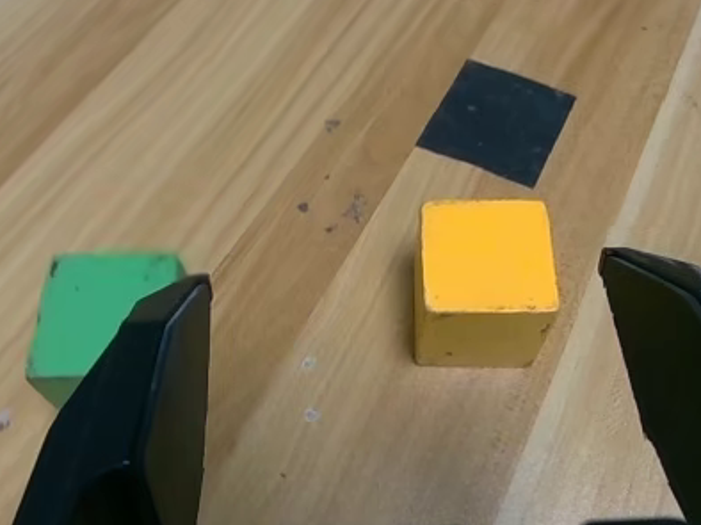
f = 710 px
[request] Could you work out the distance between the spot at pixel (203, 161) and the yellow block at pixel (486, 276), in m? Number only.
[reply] 0.133
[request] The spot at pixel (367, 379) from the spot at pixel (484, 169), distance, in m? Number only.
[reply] 0.102
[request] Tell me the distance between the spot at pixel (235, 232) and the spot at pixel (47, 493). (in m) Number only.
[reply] 0.200
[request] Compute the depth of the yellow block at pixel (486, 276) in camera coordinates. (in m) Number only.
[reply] 0.211
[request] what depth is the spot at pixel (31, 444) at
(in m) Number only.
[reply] 0.221
